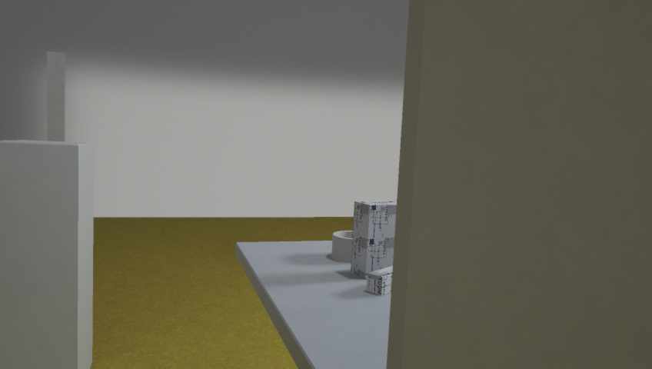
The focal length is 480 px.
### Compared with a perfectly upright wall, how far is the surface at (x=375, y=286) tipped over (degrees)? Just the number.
0

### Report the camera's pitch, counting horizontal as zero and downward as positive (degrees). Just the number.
5

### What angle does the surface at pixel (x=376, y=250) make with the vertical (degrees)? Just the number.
0

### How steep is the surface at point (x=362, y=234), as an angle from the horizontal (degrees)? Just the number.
90

